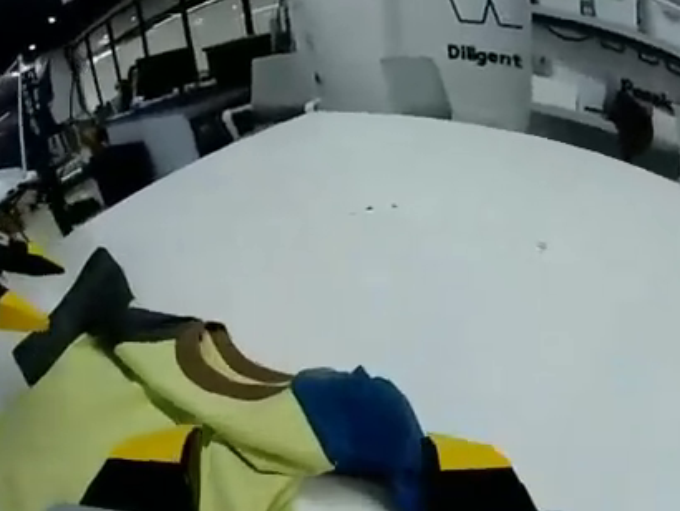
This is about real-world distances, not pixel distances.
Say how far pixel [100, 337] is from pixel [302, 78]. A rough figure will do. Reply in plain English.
Looks like 2262 millimetres.
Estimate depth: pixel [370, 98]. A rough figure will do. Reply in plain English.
2317 millimetres or so.
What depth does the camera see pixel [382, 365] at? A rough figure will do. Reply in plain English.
That's 258 millimetres.
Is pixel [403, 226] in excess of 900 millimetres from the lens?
No.
